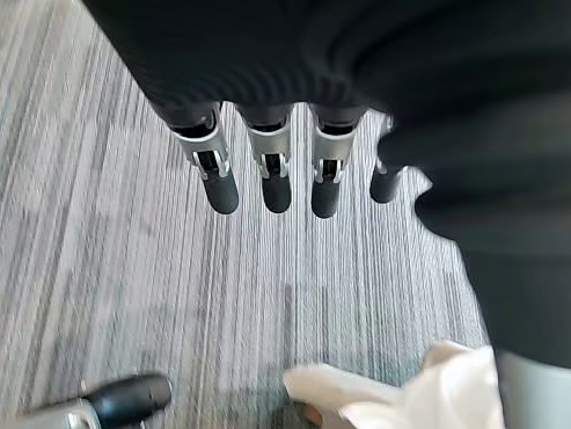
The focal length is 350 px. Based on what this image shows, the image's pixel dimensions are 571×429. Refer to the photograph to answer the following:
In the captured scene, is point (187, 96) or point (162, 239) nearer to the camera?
point (187, 96)

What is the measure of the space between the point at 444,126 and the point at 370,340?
0.672m

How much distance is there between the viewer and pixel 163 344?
1.845ft

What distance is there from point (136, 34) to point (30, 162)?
0.717m

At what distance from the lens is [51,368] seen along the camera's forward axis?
520 mm

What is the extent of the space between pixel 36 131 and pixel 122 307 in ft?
1.221

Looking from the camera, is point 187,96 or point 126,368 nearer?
point 187,96

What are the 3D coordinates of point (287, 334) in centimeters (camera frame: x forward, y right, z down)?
(61.8, 0.5, 21.9)

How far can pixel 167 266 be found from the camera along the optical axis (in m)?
0.610

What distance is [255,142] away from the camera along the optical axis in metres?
0.147

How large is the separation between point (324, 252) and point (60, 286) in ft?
1.532

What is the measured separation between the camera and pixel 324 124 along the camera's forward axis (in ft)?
0.440

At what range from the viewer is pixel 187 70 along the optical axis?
0.246 ft

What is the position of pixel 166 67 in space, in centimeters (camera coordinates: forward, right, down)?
(7.6, -2.5, -3.0)

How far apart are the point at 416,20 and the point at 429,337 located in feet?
2.458

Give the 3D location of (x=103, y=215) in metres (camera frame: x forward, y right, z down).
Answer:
(0.628, -0.324, 0.002)

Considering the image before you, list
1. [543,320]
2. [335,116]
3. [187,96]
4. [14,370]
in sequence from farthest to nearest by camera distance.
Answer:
[14,370]
[335,116]
[187,96]
[543,320]

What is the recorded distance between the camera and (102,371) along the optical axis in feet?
1.742

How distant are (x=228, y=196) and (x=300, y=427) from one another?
0.562 meters

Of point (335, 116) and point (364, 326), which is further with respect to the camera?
point (364, 326)

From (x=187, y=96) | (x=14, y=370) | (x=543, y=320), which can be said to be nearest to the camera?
(x=543, y=320)

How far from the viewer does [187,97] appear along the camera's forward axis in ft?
0.275

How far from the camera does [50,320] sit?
21.49 inches
